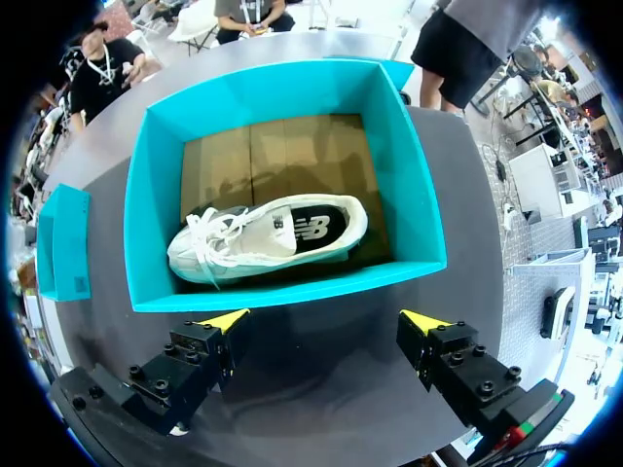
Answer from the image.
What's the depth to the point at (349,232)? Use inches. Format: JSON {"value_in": 8.5}
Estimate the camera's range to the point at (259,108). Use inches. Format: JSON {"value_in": 11.1}
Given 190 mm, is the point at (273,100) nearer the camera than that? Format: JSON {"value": false}
